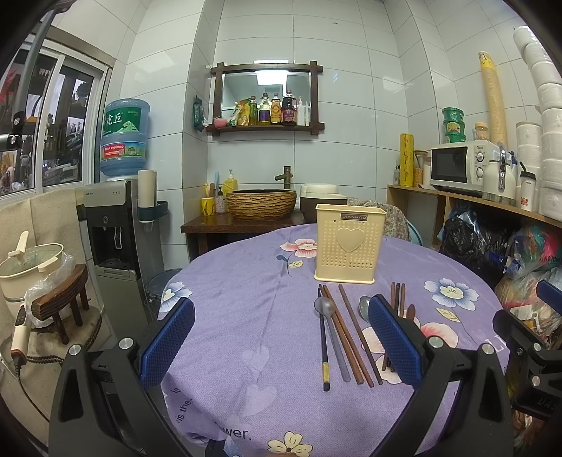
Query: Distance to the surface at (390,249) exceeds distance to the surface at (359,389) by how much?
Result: 0.429 m
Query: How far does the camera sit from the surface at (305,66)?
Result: 1.141 m
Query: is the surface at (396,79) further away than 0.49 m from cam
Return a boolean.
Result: true
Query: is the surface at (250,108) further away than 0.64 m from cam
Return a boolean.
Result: true
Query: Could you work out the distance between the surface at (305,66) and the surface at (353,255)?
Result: 1.405 m
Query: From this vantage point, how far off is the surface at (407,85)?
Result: 1.156 m
